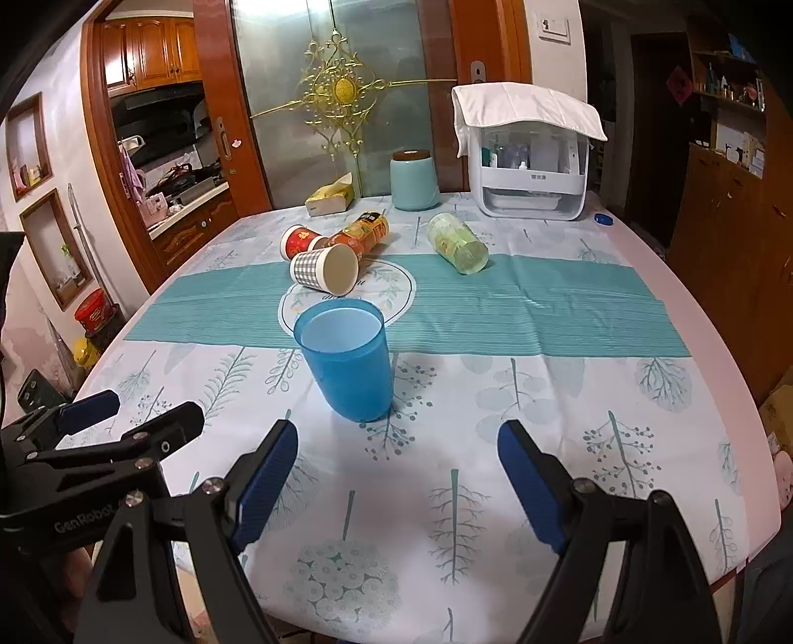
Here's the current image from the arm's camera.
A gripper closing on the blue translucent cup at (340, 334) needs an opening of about 6.1 cm.
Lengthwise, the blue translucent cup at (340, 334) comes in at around 10.8 cm.
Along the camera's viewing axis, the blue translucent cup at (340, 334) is 22.6 cm out.
